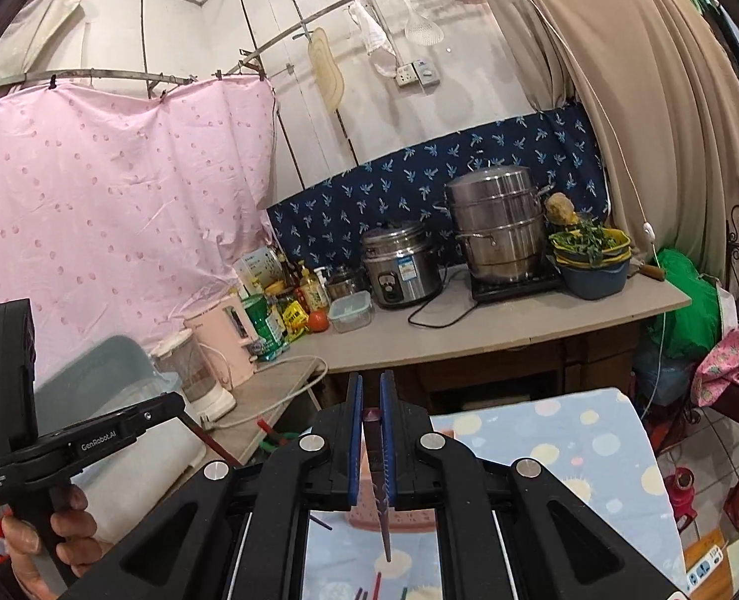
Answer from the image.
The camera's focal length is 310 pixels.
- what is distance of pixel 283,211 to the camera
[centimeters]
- 134.8 cm
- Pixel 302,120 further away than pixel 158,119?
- Yes
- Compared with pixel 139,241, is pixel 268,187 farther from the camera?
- Yes
